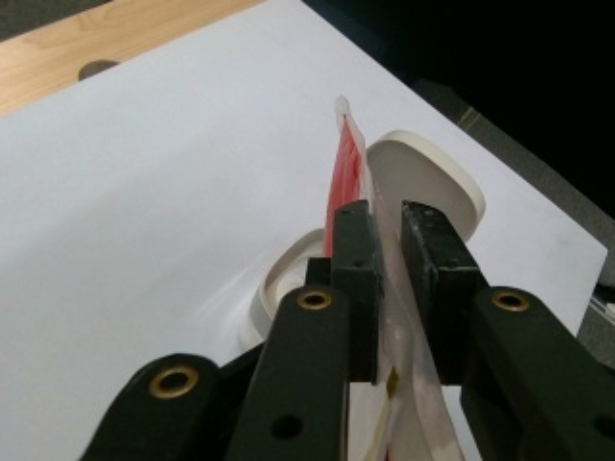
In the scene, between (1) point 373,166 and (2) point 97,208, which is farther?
(2) point 97,208

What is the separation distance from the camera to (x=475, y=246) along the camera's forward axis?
408mm

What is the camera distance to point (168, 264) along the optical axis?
331 millimetres

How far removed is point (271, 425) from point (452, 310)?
0.044 meters

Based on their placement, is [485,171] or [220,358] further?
[485,171]

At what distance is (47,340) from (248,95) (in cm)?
27.7

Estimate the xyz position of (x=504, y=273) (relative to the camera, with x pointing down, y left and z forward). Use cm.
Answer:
(4.3, -19.7, 40.1)

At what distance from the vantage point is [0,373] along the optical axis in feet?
0.898

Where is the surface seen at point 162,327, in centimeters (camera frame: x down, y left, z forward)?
(6.9, 10.3, 30.8)

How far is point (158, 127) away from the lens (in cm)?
38.6

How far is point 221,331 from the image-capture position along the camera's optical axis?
12.45 inches

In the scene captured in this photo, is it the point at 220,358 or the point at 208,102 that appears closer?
the point at 220,358

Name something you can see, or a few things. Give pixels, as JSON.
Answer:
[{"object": "red-and-clear packet", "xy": [348, 168]}]

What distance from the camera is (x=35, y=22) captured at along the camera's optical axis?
1.242 m

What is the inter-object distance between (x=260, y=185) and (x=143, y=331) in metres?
0.156

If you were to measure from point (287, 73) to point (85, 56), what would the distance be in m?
0.198

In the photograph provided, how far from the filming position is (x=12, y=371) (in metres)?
0.275

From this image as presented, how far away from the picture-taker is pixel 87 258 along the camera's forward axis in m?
0.319
